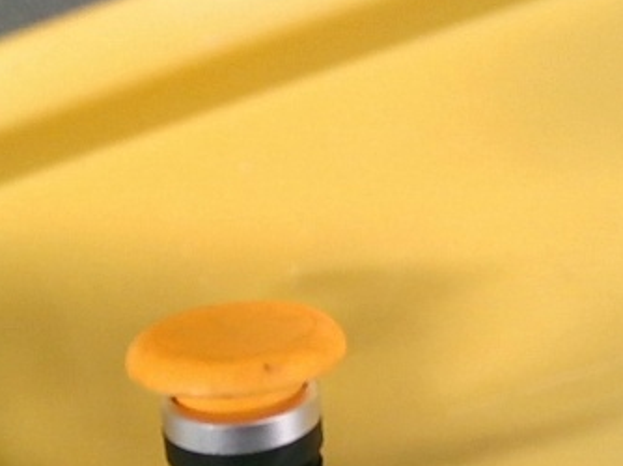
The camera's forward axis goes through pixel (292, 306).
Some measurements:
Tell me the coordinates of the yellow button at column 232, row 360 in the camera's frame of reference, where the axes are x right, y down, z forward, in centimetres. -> (-1.0, 0.9, 12.1)
